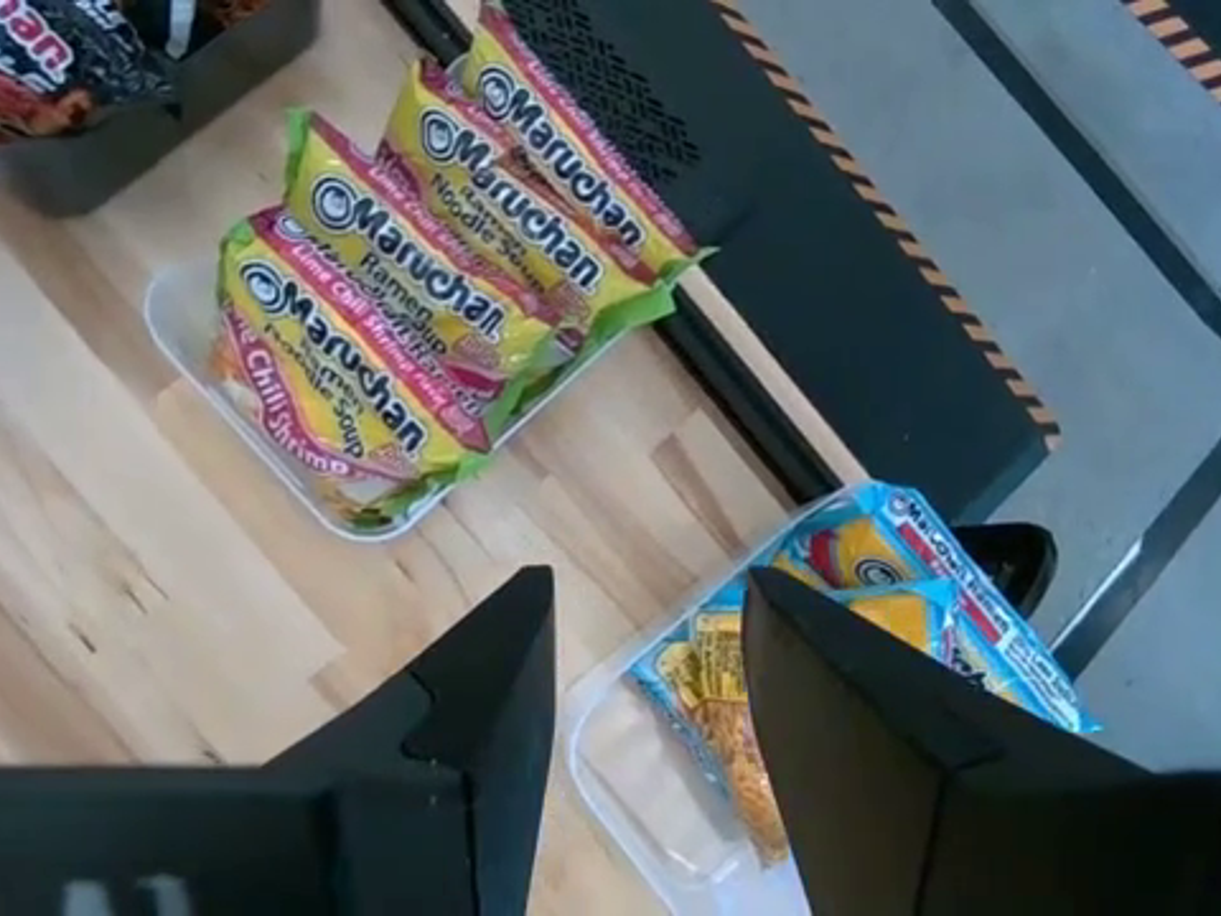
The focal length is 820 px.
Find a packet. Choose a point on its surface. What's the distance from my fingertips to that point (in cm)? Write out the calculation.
Where the fingertips would meet: pixel (657, 604), depth: about 10.9 cm
Packet: pixel (466, 314), depth: about 33.0 cm
Ahead = object depth - fingertip depth = 33.0 - 10.9 = 22.1 cm
Right of the fingertips: about -5.5 cm
Down from the fingertips: about -7.9 cm
Total distance = sqrt(ahead^2 + right^2 + down^2) = sqrt(22.1^2 + (-5.5)^2 + (-7.9)^2) = 24.1 cm
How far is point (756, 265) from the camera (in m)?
1.343
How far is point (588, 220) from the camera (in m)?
0.340
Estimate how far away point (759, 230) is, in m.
1.355
